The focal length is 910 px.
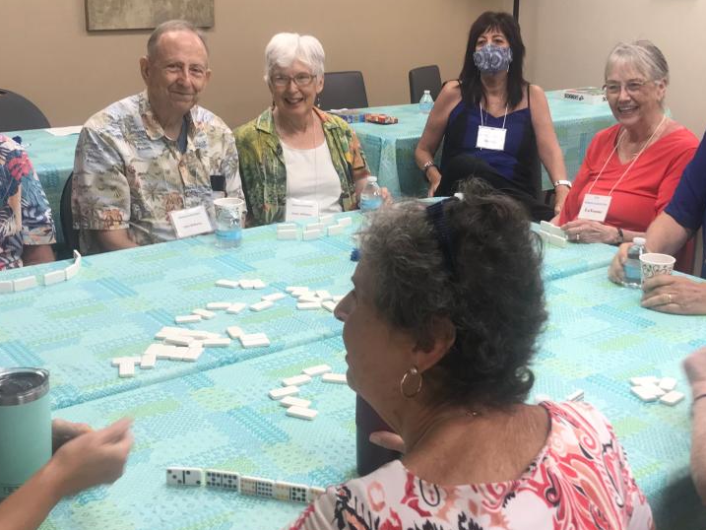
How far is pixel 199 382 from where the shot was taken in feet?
5.93

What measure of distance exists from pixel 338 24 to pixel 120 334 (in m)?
5.27

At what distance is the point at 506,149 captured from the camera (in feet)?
13.9

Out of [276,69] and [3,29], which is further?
[3,29]

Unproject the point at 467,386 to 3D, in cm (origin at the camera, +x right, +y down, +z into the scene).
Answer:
(14, 14, 107)

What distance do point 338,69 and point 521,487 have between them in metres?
6.32

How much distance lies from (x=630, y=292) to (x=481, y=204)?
1.40 meters

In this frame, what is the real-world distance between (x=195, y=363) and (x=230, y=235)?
89cm

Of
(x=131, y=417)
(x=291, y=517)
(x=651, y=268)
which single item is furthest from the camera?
(x=651, y=268)

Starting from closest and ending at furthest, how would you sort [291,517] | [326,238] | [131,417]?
[291,517] → [131,417] → [326,238]

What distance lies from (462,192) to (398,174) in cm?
345

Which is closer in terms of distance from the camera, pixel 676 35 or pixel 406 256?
pixel 406 256

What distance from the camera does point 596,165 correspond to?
3405 mm

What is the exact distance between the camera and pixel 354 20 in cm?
701

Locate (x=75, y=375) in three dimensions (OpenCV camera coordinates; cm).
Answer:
(-55, 22, 184)

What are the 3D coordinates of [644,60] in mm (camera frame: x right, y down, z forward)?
(1058, -742, 3214)

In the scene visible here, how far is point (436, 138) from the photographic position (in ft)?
14.6

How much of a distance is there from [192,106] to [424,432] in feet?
7.55

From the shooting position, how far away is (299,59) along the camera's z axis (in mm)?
3373

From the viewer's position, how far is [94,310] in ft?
7.24

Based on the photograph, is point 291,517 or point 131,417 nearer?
point 291,517

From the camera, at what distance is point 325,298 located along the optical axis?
225cm

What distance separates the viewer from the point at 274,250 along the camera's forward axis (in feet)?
8.87
